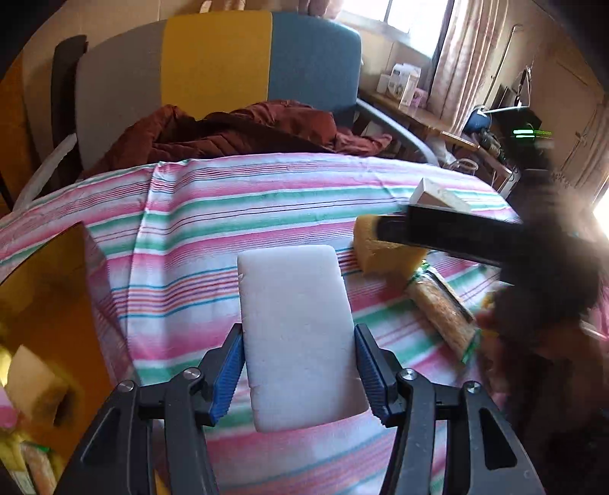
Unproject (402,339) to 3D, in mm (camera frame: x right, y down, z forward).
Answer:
(96, 68, 195)

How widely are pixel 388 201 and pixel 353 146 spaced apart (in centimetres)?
18.6

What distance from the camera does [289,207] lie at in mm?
276

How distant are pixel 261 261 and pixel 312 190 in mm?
206

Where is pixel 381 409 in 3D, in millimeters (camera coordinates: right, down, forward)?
(29, 51, 69)

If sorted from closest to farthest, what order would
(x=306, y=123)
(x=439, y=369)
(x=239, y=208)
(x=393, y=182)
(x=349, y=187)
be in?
(x=439, y=369)
(x=239, y=208)
(x=349, y=187)
(x=393, y=182)
(x=306, y=123)

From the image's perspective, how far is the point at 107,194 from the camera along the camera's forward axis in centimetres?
24.4

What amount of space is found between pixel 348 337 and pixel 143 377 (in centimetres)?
15.6

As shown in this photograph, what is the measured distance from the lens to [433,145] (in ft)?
2.845

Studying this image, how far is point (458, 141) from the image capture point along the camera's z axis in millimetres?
785

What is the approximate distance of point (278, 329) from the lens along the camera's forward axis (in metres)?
0.112

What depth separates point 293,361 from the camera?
0.105m

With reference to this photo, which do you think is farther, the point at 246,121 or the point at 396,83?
the point at 396,83

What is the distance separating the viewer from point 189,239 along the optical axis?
22.2 cm

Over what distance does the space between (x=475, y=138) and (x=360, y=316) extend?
1850 millimetres

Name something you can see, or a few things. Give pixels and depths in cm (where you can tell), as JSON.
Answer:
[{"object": "gold-lined box", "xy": [41, 304]}, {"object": "yellow sponge", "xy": [380, 255], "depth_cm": 20.9}, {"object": "striped tablecloth", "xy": [236, 198], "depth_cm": 26.9}, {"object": "white rectangular sponge", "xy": [297, 331], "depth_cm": 11.2}, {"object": "maroon jacket", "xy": [236, 129], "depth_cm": 39.3}]

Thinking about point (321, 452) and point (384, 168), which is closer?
point (321, 452)

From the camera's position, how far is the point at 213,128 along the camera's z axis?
39.2 centimetres
